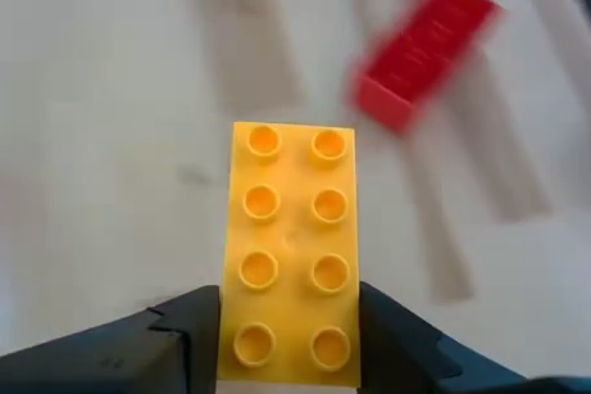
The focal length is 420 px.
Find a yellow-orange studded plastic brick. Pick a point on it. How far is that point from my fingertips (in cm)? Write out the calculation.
Where the fingertips would meet: at (280, 306), depth ≈ 11.0 cm
Yellow-orange studded plastic brick: at (290, 330), depth ≈ 9.1 cm
Forward = object depth - fingertip depth = 9.1 - 11.0 = -1.9 cm
Right of the fingertips ≈ 0.1 cm
Down from the fingertips ≈ 0.2 cm
Total distance = √(forward² + right² + down²) = √((-1.9)² + 0.1² + 0.2²) = 1.9 cm
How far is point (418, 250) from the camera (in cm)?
16.6
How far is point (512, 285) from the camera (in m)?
0.161
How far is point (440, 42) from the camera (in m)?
0.165
